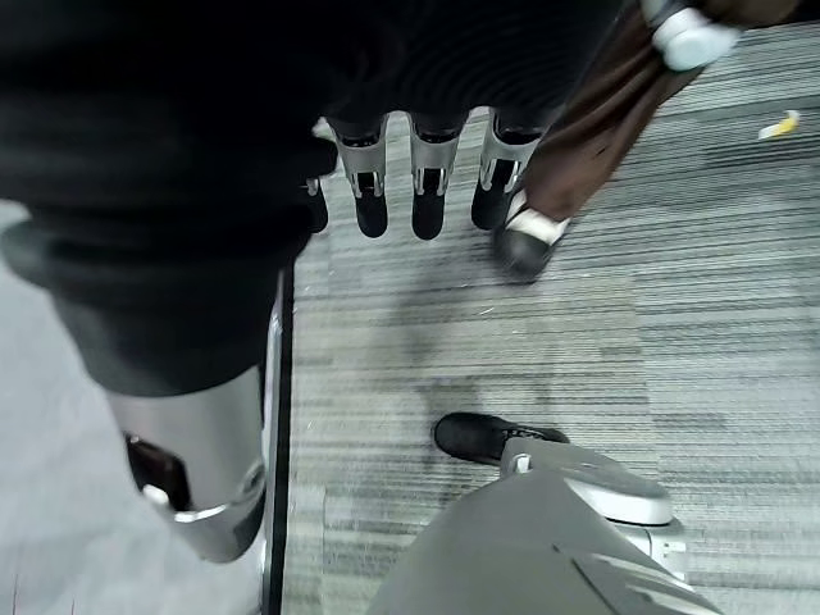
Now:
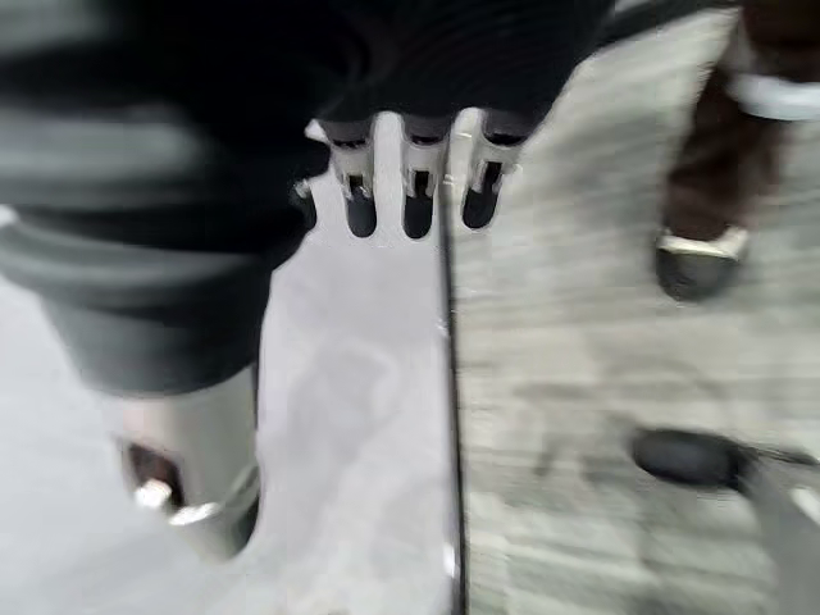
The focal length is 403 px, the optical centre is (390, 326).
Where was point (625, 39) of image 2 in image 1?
hidden
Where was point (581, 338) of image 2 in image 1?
[402, 335]
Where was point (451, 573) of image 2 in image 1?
[262, 569]
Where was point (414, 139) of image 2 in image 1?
on the gripper
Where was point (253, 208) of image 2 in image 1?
on the gripper
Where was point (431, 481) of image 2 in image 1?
hidden
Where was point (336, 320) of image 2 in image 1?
hidden
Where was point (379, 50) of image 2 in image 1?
on the gripper
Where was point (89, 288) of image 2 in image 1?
on the gripper
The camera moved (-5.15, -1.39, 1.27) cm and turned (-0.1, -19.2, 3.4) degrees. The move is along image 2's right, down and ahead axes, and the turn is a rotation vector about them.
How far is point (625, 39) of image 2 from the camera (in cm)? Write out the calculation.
Match in image 1: hidden, so can't triangulate
Depth by eye ≈ 64.6 cm
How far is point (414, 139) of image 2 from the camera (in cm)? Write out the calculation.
Match in image 1: it moves with the camera, so can't triangulate
Depth by eye ≈ 14.0 cm
